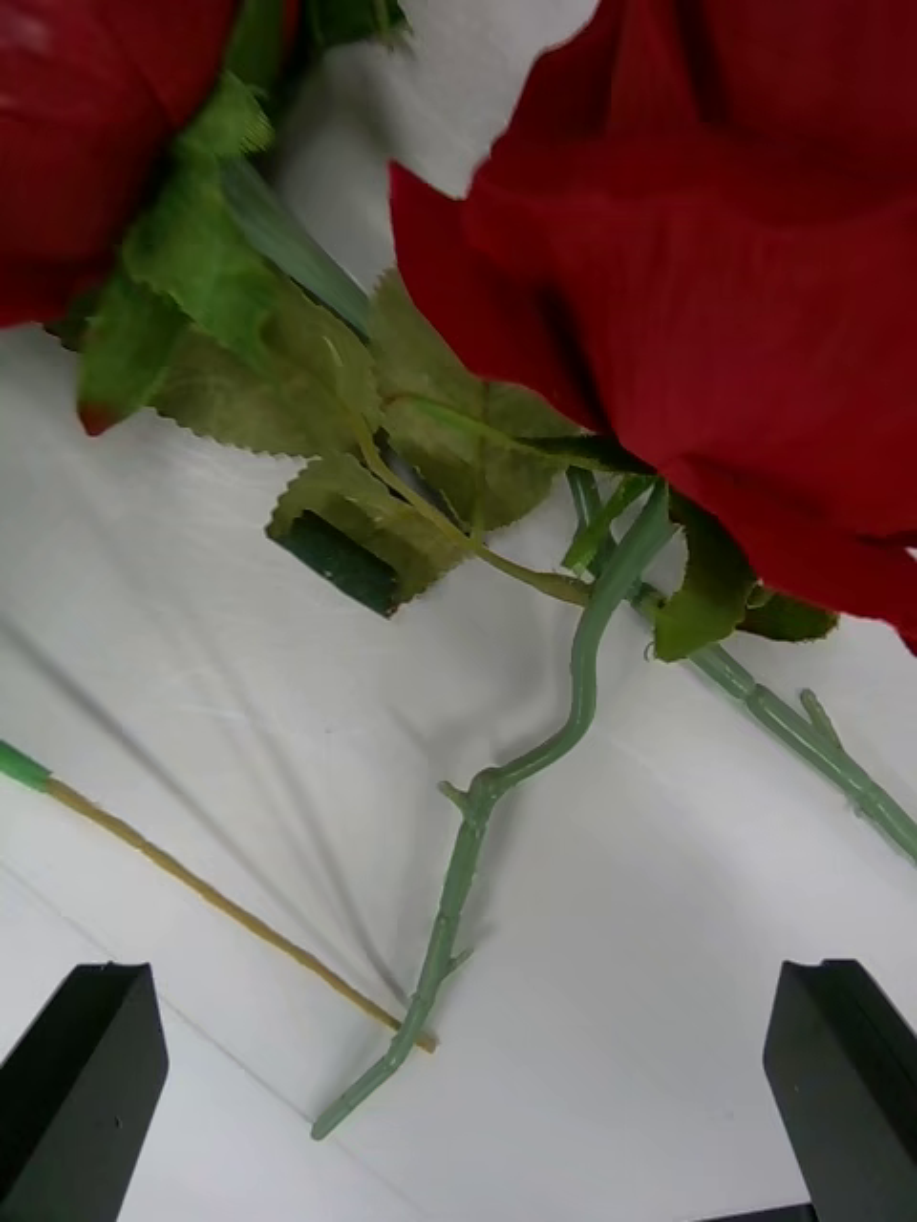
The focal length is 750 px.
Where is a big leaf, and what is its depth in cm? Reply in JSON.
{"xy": [459, 434], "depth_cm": 10.6}
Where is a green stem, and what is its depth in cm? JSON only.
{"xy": [816, 739], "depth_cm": 14.4}
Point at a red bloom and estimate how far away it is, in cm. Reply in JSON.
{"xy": [726, 249], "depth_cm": 5.4}
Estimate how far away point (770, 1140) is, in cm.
20.6
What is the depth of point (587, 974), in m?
0.187
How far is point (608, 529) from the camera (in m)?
0.124
